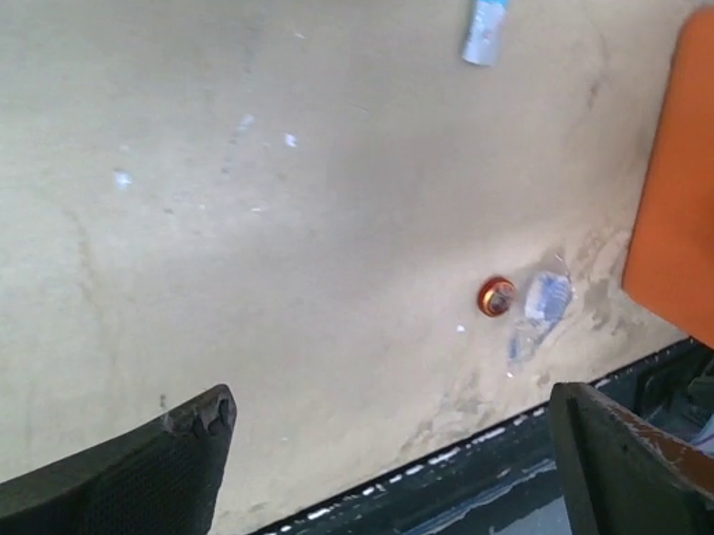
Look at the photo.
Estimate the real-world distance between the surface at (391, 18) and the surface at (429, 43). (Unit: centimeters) ~2.4 cm
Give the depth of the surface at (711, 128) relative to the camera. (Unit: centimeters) ~33.5 cm
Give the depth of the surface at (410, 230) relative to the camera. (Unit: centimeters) ~32.3 cm
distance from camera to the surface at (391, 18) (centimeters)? ~27.1 cm
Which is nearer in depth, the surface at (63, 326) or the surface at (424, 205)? the surface at (63, 326)
